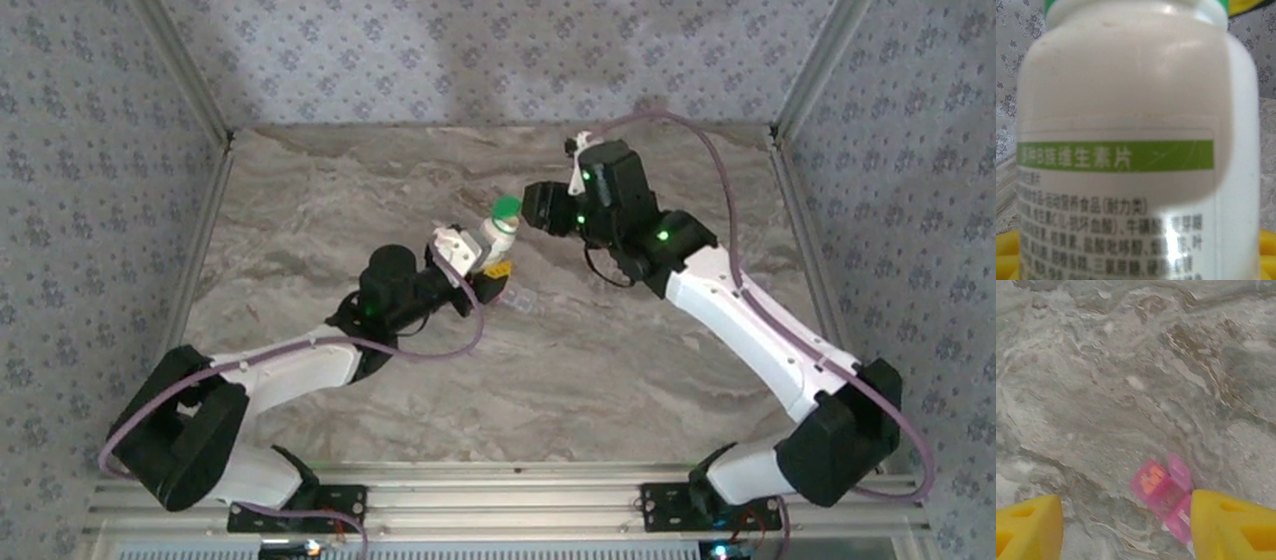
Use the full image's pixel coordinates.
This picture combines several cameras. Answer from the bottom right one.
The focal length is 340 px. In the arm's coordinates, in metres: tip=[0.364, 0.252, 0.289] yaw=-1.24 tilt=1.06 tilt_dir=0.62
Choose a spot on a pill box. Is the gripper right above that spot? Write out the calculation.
Pill box: at (1163, 494)
Going straight down, the gripper lands at: (1266, 557)
Offset right in the picture ≈ -0.086 m
Offset up in the picture ≈ 0.060 m
Picture right, in the arm's axes = (cos(yaw), sin(yaw)) = (cos(-1.24), sin(-1.24)) = (0.325, -0.946)
Picture up, in the arm's axes = (-sin(yaw), cos(yaw)) = (0.946, 0.325)
Move = offset right * picture right + offset up * picture up = -0.086 * (0.325, -0.946) + 0.060 * (0.946, 0.325) = (0.029, 0.101) m
Goal = tip + move = (0.364, 0.252) + (0.029, 0.101) = (0.393, 0.353) m
Distance to move = sqrt(0.029^2 + 0.101^2) = 0.105 m
Lined up (within 0.02 m)? 0.105 >= 0.02, so no
